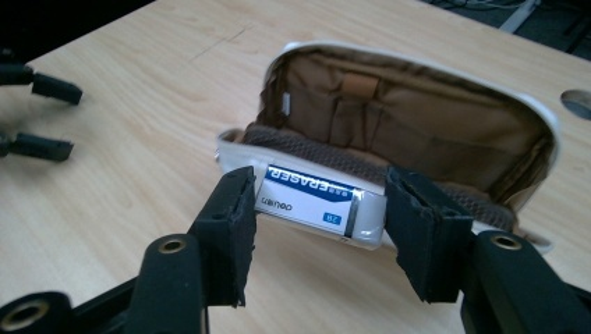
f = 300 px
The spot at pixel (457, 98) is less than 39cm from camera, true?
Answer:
yes
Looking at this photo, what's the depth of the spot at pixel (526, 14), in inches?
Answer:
It's 60.2in away.
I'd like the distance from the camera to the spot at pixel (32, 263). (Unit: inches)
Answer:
9.3in from the camera.
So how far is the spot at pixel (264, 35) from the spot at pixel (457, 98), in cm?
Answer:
About 28.0cm apart.
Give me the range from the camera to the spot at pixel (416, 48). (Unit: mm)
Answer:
Roughly 389mm from the viewpoint.
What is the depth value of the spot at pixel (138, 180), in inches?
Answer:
Close to 11.0in.
